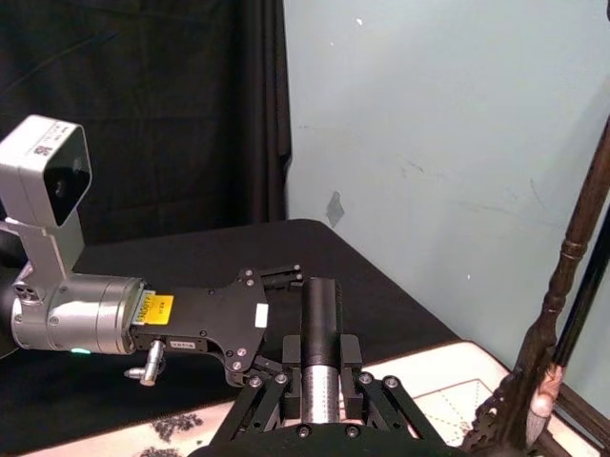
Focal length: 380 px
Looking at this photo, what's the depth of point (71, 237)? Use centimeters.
Estimated at 22.2 centimeters.
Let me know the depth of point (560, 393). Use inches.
9.7 inches from the camera.
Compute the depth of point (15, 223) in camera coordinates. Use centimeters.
Estimated at 18.7 centimeters.
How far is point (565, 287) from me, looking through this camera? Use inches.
Estimated at 9.3 inches.
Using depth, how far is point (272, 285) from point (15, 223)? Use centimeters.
Approximately 17.5 centimeters.
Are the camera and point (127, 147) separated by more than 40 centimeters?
Yes.
